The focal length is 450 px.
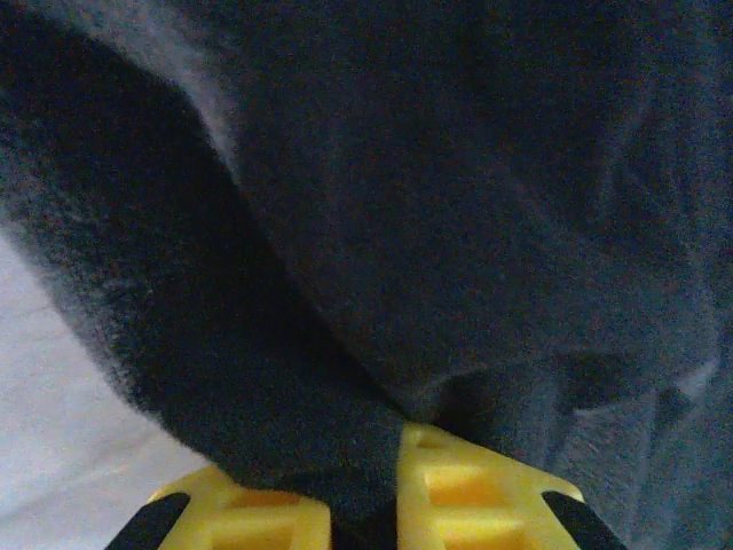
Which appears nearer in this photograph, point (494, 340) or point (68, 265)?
point (68, 265)

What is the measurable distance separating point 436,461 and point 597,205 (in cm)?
7.7

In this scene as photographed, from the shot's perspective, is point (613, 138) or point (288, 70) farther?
point (613, 138)

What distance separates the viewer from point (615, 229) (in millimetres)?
114

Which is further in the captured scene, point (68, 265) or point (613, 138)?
point (613, 138)

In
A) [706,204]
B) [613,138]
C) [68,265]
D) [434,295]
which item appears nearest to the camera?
[68,265]

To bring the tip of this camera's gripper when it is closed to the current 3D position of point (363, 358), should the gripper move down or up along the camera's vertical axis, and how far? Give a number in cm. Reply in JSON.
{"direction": "up", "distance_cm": 2.2}

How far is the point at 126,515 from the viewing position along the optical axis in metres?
0.086

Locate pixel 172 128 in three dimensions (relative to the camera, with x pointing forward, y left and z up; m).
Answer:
(0.068, 0.028, 0.022)

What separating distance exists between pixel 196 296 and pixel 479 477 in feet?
0.169

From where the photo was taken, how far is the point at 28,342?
71 mm

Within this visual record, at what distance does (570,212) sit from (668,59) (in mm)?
49

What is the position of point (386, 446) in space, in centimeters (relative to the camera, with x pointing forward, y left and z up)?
(6.8, -0.4, -2.6)

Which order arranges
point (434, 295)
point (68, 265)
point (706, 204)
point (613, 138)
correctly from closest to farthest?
point (68, 265) < point (434, 295) < point (613, 138) < point (706, 204)

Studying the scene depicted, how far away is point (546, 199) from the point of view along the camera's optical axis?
0.340ft

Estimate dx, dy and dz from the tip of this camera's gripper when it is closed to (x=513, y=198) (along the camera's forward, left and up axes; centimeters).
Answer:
(0.4, -3.2, 5.2)

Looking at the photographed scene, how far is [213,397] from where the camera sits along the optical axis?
0.210 feet

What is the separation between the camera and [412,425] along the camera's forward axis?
8.3cm

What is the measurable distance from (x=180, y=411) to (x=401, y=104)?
6.5 cm

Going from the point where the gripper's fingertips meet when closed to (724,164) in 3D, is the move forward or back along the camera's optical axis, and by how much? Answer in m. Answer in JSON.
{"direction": "forward", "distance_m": 0.040}

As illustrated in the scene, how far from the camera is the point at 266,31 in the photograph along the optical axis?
6.8 cm

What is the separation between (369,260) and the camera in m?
0.083

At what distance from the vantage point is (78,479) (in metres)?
0.080

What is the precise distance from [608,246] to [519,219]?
1.29 inches

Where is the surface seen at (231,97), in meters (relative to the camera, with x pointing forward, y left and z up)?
(0.068, 0.019, 0.027)

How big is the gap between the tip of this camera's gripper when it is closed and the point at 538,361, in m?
0.042
